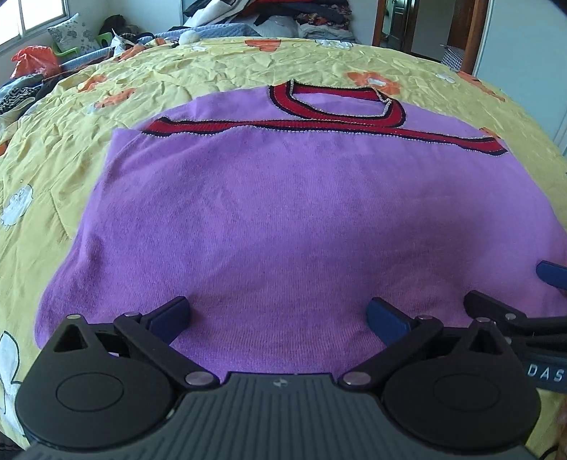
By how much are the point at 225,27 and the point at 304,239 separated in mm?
971

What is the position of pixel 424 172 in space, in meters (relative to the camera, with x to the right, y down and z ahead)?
(0.125, -0.051, 0.210)

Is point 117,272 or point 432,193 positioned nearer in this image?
point 117,272

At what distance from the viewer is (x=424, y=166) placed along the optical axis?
0.706 feet

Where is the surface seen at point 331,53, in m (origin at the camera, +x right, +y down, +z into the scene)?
(0.110, -0.400, 0.502)

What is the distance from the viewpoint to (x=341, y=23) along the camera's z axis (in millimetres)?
1531

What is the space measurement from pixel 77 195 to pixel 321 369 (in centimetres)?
25.8

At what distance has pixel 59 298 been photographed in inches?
5.19

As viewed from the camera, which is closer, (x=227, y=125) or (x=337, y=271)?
(x=337, y=271)

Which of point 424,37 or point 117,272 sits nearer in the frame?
point 117,272

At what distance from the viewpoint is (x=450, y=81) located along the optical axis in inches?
18.21

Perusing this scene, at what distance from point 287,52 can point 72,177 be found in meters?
0.488

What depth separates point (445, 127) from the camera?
285mm

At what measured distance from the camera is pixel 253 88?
0.318 meters

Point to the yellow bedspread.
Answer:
(49, 152)

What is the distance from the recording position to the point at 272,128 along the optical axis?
0.240 meters

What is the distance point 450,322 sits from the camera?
132mm

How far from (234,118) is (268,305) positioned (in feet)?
0.679
